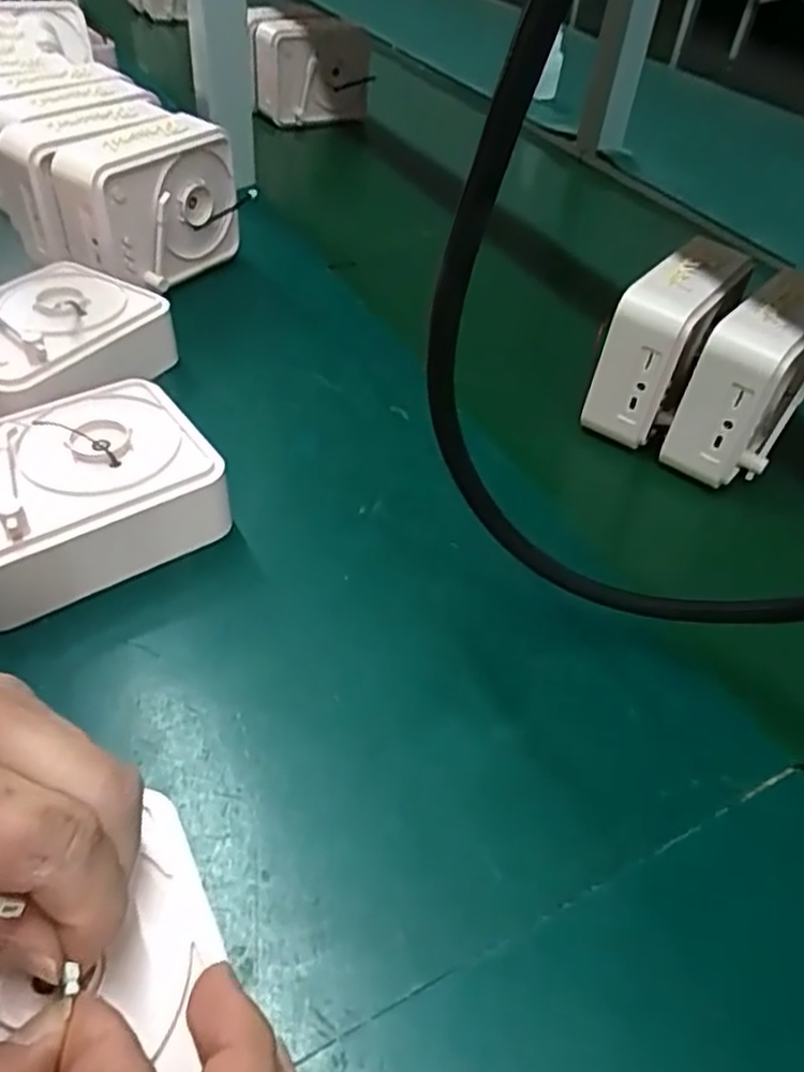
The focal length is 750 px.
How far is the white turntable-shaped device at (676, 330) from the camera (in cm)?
46.6
